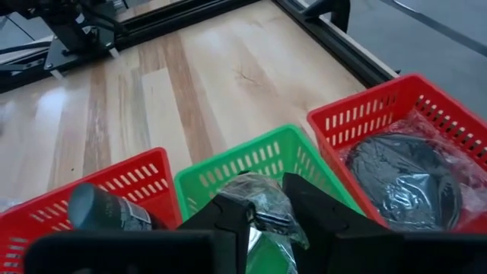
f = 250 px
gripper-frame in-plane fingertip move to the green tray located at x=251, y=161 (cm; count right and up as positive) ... -0.4, -4.0
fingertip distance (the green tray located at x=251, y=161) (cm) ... 10.9
